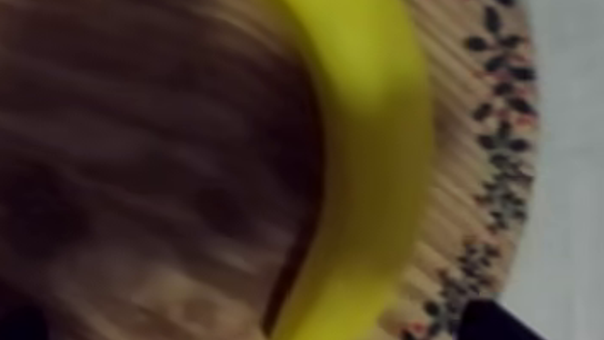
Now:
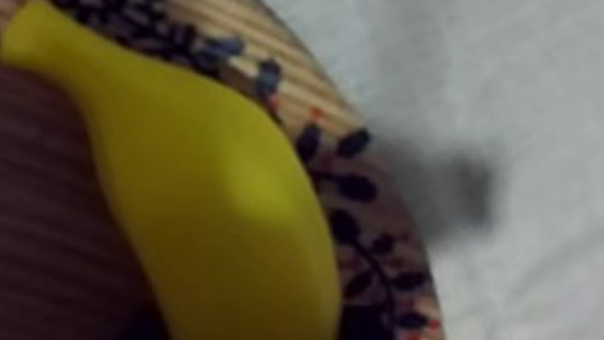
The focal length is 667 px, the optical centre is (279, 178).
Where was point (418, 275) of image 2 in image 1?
[531, 74]
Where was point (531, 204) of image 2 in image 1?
[597, 68]
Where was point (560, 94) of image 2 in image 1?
out of view
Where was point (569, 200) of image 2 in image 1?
out of view
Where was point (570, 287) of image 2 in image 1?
out of view
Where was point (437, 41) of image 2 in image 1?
out of view
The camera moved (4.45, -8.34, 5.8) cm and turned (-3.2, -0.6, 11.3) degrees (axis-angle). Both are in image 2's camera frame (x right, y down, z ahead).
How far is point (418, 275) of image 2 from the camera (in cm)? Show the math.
In image 1: (531, 74)
Lens distortion: too large to triangulate
Estimated depth ≈ 14.5 cm
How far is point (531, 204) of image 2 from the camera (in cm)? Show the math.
In image 1: (597, 68)
Lens distortion: too large to triangulate
Estimated depth ≈ 16.5 cm
